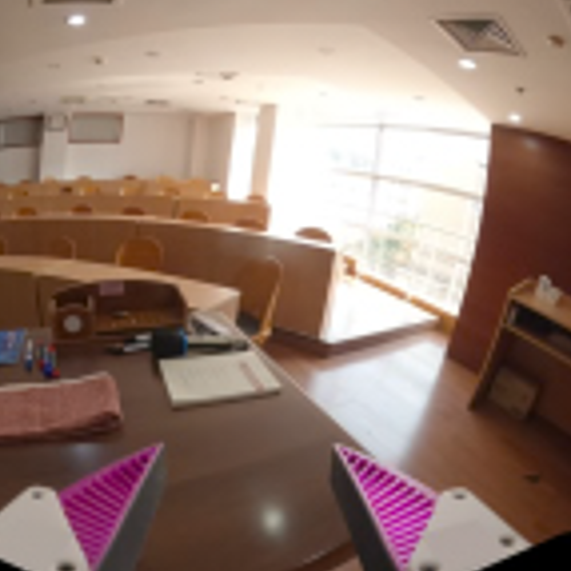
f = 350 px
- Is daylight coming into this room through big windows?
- Yes, bright daylight is pouring in through the large windows.
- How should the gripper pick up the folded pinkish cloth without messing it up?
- Grip it gently through all its layers and lift it slowly so it stays folded.
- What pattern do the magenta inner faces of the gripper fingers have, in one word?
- Ridged
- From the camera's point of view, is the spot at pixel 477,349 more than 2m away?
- Yes.
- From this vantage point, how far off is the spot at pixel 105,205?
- 3.81m.
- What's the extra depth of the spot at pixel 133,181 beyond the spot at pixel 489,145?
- 2.27m.
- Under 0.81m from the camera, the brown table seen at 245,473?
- Yes.
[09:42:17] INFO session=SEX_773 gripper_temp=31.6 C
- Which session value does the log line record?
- SEX_773
